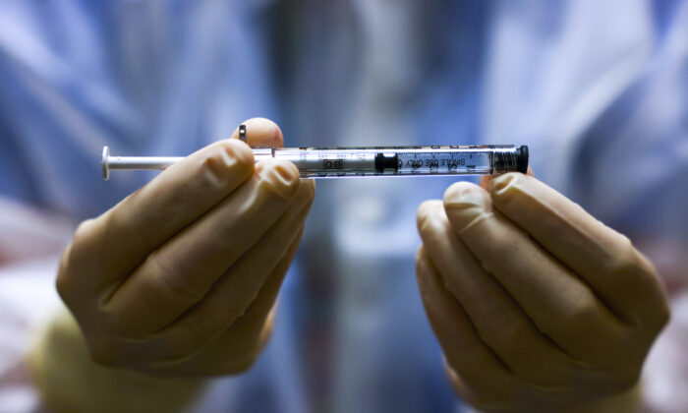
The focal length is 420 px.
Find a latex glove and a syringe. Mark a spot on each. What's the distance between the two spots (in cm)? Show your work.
Latex glove: pixel (189, 261), depth ≈ 10.9 cm
Syringe: pixel (364, 159), depth ≈ 12.1 cm
Gap in the image plane ≈ 5.4 cm
Depth gap = 12.1 − 10.9 = 1.2 cm
Straight-line distance = √(gap in the image plane² + depth gap²) = √(5.4² + 1.2²) = 5.5 cm
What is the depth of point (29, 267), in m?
0.165
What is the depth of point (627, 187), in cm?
15.9
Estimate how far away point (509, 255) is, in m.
0.110
